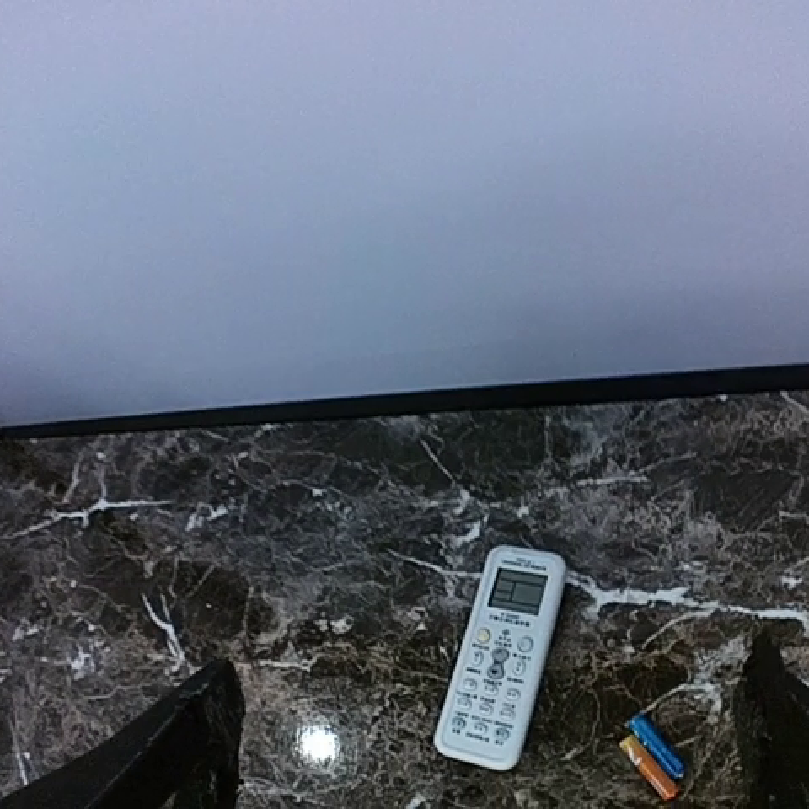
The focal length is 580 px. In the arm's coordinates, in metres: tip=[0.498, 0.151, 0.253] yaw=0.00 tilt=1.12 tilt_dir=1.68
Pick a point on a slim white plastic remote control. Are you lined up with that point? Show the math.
Slim white plastic remote control: pixel (489, 707)
Spot straight below the gripper: (579, 759)
Error right in the picture ≈ -0.047 m
Error up in the picture ≈ 0.031 m
Picture right, in the arm's axes = (cos(yaw), sin(yaw)) = (cos(0.00), sin(0.00)) = (1.000, 0.000)
Picture up, in the arm's axes = (-sin(yaw), cos(yaw)) = (0.000, 1.000)
Move = error right × picture right + error up × picture up = -0.047 × (1.000, 0.000) + 0.031 × (0.000, 1.000) = (-0.047, 0.031) m
Goal = tip + move = (0.498, 0.151) + (-0.047, 0.031) = (0.451, 0.182) m
Distance to move = √((-0.047)² + 0.031²) = 0.056 m
Lined up (within 0.02 m)? 0.056 ≥ 0.02, so no
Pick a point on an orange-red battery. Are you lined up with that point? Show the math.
Orange-red battery: pixel (634, 750)
Spot straight below the gripper: (579, 759)
Error right in the picture ≈ 0.031 m
Error up in the picture ≈ 0.002 m
Picture right, in the arm's axes = (cos(yaw), sin(yaw)) = (cos(0.00), sin(0.00)) = (1.000, 0.000)
Picture up, in the arm's axes = (-sin(yaw), cos(yaw)) = (0.000, 1.000)
Move = error right × picture right + error up × picture up = 0.031 × (1.000, 0.000) + 0.002 × (0.000, 1.000) = (0.031, 0.002) m
Goal = tip + move = (0.498, 0.151) + (0.031, 0.002) = (0.529, 0.153) m
Distance to move = √(0.031² + 0.002²) = 0.031 m
Lined up (within 0.02 m)? 0.031 ≥ 0.02, so no
